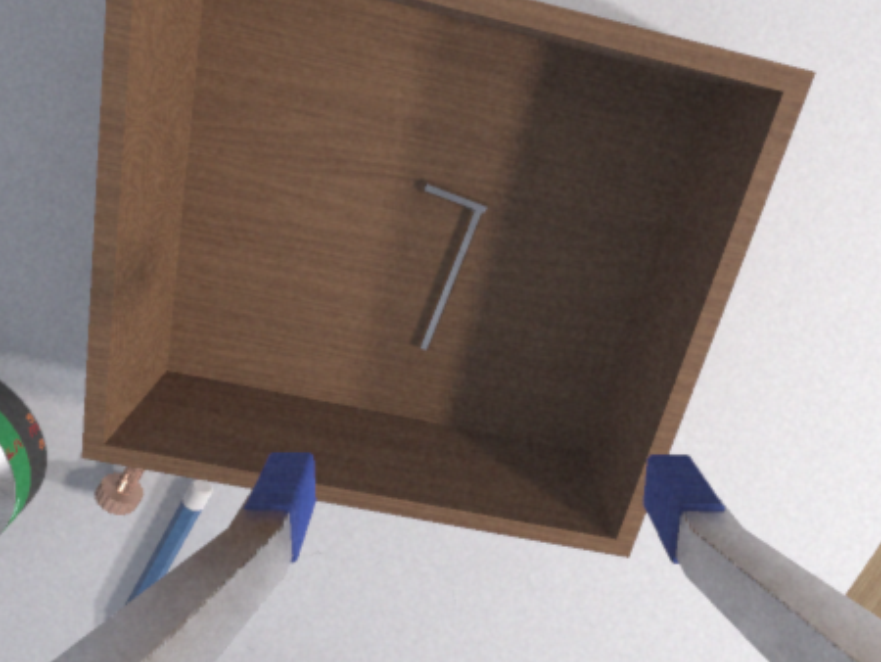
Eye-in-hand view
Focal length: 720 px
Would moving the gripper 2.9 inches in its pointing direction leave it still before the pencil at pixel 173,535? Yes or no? Yes
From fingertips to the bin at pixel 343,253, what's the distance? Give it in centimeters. Roughly 15.5 centimeters
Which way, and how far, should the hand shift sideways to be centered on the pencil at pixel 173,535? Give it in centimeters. Left by 13.4 centimeters
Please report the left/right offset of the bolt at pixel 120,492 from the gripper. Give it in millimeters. Left by 152 millimeters
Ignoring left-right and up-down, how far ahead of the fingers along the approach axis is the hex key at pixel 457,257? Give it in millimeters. Roughly 141 millimeters
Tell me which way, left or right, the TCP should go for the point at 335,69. Left
